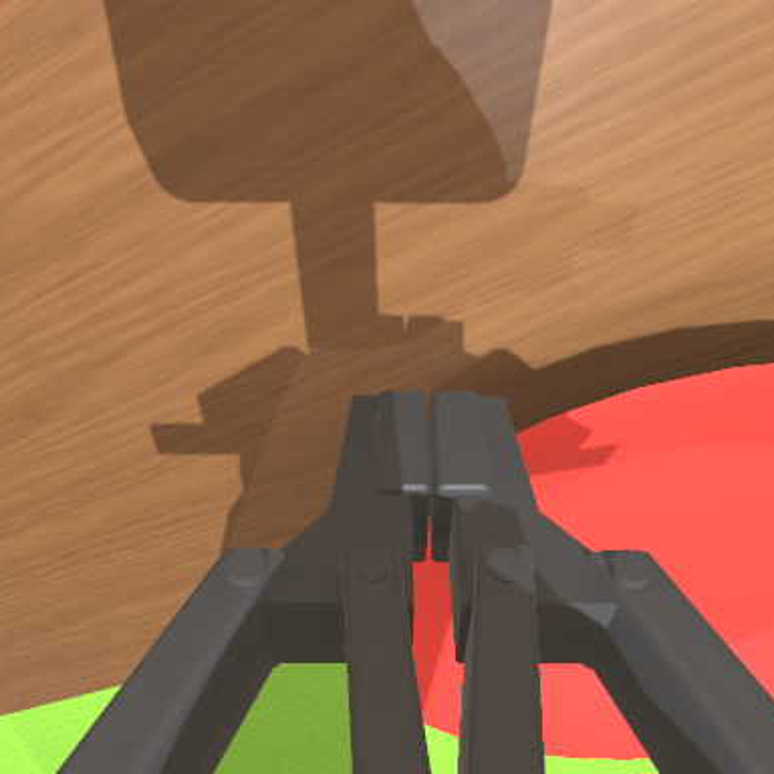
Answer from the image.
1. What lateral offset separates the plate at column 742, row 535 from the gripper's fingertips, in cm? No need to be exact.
Should be 10 centimetres to the right.
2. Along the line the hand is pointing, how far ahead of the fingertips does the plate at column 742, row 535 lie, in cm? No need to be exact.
The plate at column 742, row 535: 4 centimetres.
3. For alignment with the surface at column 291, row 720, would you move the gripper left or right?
That's left.
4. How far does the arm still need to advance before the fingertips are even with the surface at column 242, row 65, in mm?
The surface at column 242, row 65 is 41 millimetres ahead.
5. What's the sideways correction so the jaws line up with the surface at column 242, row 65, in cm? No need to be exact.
That's 3 centimetres to the left.
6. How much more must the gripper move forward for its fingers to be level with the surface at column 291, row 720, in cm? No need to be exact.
Something like 4 centimetres.
